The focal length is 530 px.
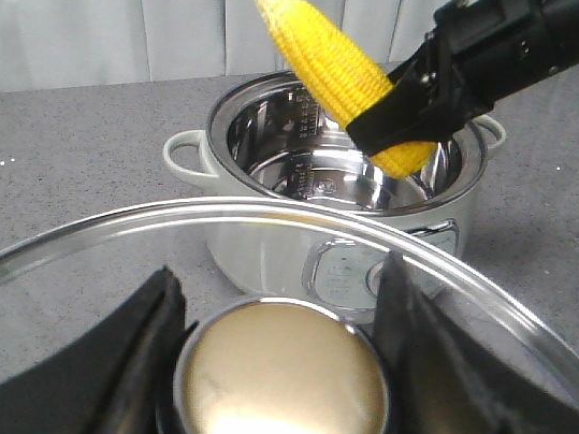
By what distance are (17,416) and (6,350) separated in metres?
0.406

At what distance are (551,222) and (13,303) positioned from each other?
53.8 centimetres

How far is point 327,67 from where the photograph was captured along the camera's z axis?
14.71 inches

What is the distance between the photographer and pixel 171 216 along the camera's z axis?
0.652 feet

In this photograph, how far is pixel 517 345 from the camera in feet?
0.626

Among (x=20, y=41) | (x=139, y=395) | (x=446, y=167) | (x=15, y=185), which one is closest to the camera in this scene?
(x=139, y=395)

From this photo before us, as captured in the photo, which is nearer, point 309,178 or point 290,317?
point 290,317

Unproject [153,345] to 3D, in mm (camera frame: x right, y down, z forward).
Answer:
(-24, 22, 94)

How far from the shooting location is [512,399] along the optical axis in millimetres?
74

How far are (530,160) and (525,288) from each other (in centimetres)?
23.5

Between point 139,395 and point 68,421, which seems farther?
point 139,395

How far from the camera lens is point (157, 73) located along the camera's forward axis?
2.532 ft

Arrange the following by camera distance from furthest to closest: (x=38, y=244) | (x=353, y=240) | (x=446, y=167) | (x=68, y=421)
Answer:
(x=446, y=167) > (x=353, y=240) > (x=38, y=244) > (x=68, y=421)

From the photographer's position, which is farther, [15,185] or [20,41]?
[20,41]

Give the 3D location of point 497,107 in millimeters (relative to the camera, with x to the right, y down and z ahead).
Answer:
(309, -162, 778)

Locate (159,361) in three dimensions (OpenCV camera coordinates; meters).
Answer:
(-0.024, 0.026, 0.097)

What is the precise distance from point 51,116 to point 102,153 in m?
0.116

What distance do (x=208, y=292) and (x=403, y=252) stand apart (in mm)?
295

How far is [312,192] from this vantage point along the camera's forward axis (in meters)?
0.543

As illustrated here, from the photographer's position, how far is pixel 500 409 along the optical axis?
2.81 inches

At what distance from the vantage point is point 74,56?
2.363 feet

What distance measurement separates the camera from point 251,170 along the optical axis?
1.669 ft

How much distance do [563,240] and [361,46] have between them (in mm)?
456
